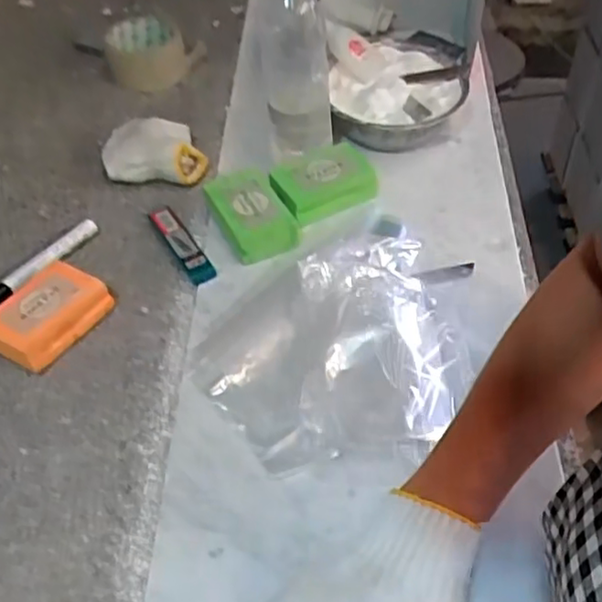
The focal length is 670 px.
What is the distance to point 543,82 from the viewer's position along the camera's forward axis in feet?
8.144

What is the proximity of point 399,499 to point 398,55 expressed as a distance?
0.594 metres

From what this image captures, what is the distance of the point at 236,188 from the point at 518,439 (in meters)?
0.412

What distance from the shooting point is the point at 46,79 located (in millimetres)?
936

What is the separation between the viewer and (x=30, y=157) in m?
0.838

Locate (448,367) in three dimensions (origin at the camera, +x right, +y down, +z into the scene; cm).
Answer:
(12.1, 5.4, 53.8)

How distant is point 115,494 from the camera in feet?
1.700

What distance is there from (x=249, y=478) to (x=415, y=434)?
0.430ft

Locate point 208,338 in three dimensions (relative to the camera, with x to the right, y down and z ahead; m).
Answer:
(-0.077, 0.035, 0.589)

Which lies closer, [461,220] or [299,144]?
[461,220]

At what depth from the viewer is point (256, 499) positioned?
491mm

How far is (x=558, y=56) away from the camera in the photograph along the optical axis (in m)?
2.645

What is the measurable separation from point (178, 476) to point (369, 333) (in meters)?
0.182

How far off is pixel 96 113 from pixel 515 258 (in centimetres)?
53.0

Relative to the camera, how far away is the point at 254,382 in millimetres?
555

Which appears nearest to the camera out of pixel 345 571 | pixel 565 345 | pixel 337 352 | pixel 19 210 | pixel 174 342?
pixel 345 571

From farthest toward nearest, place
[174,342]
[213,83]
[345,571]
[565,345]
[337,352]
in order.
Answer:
[213,83] → [174,342] → [337,352] → [565,345] → [345,571]

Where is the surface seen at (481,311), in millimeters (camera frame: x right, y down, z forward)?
(159, 9, 581)

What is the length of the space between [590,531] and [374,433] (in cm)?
27.3

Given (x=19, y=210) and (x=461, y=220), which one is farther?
(x=19, y=210)

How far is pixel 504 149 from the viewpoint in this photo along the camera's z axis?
0.795 meters

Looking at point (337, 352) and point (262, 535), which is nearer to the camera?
point (262, 535)

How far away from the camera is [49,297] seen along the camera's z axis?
625mm
